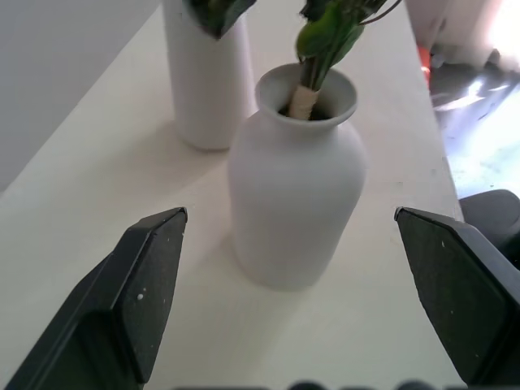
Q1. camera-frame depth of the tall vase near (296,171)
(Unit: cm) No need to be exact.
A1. 16 cm

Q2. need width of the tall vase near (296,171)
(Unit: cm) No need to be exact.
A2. 8 cm

